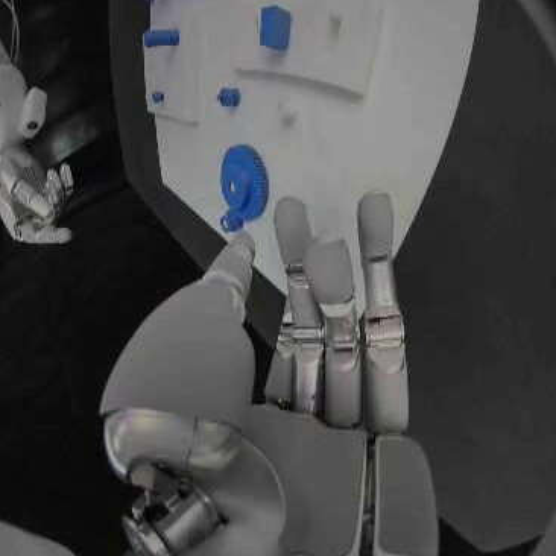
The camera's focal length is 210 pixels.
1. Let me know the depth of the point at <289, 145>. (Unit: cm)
approx. 15.6 cm
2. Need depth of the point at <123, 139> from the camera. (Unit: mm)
approx. 479 mm
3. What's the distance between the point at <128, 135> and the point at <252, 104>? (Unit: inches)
approx. 20.6 in
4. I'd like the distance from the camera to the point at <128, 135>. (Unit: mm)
approx. 437 mm
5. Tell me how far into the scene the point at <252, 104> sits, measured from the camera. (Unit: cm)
approx. 15.9 cm
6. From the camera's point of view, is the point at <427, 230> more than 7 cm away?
yes
